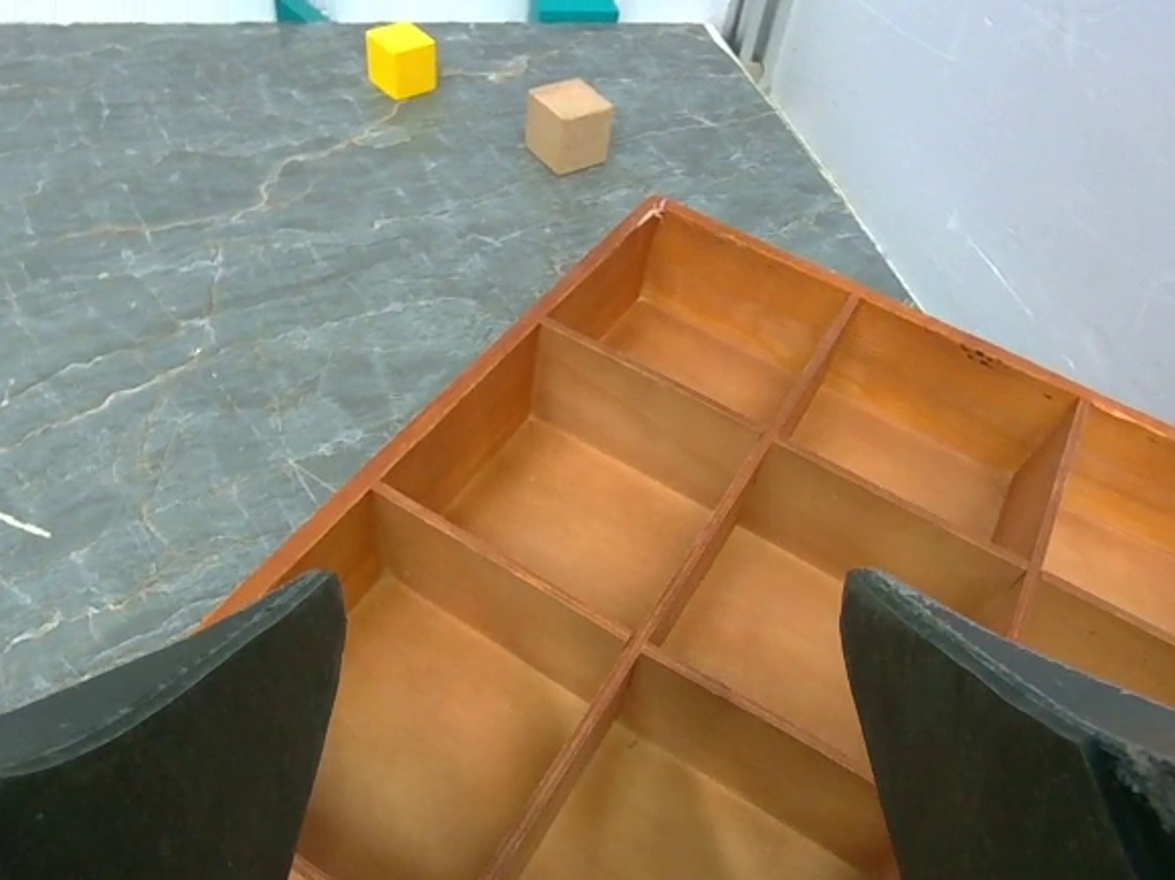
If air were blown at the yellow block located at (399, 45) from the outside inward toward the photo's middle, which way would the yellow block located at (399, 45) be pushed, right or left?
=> Right.
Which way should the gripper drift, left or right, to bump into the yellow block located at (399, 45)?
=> Left.
